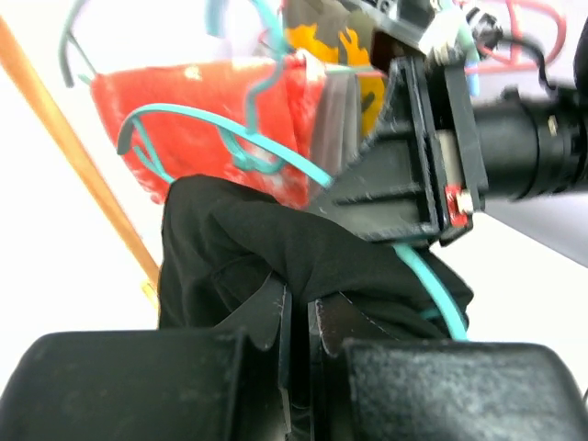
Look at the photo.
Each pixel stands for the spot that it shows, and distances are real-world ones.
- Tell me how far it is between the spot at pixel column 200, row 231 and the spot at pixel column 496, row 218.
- 28 in
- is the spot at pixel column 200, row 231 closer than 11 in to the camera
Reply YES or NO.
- YES
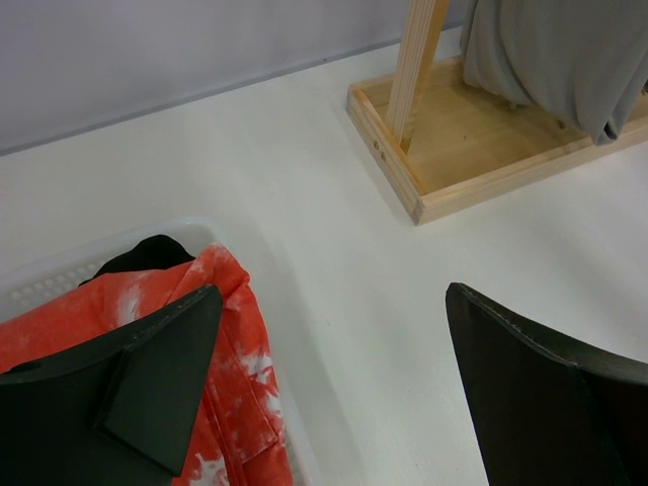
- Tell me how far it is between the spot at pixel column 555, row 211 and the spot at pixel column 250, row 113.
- 19 in
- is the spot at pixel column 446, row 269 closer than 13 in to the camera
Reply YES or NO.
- NO
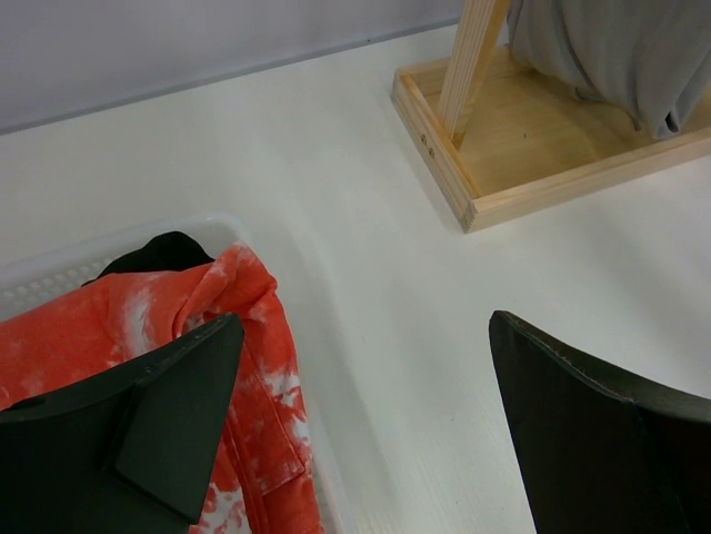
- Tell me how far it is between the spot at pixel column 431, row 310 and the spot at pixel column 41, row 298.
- 15 in
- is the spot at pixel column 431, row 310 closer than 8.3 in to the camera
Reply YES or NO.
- NO
